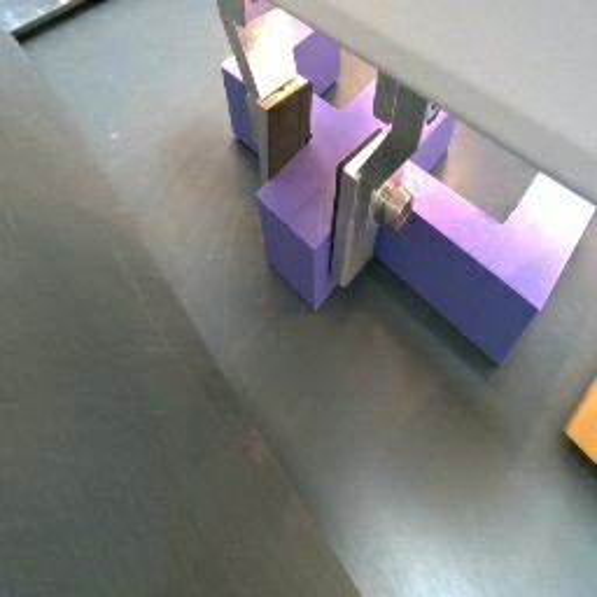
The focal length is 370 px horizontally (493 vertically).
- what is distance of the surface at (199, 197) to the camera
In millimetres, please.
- around 183 millimetres
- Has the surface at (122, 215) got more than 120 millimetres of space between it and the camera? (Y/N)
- Y
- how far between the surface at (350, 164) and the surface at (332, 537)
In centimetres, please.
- around 9 centimetres
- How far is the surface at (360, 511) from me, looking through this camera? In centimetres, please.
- around 12 centimetres
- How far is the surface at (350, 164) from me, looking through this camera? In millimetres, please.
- around 119 millimetres
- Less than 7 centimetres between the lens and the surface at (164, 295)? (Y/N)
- N
